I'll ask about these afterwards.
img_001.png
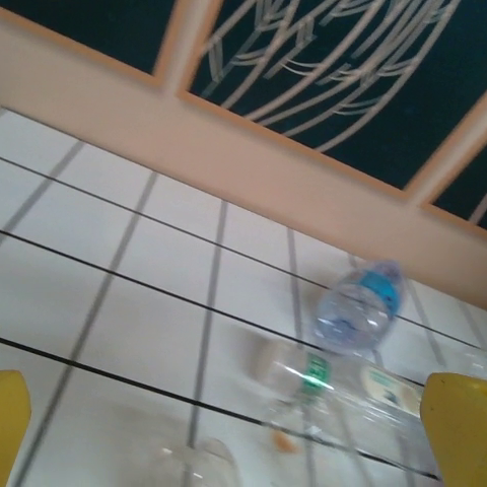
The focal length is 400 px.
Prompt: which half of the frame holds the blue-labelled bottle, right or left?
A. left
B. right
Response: B. right

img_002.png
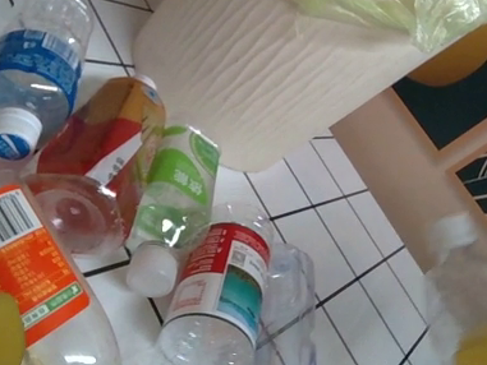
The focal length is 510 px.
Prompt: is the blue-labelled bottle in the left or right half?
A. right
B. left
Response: B. left

